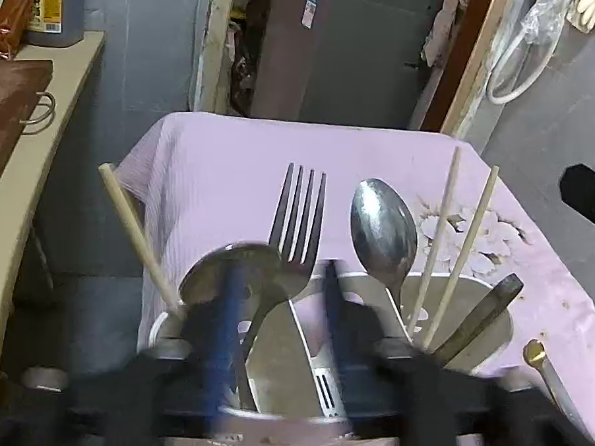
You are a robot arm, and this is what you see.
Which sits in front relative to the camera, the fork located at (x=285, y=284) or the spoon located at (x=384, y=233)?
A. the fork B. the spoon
A
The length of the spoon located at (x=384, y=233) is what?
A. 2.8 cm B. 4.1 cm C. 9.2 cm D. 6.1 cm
D
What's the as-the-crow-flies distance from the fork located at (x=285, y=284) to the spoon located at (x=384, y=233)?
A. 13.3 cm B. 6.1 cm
B
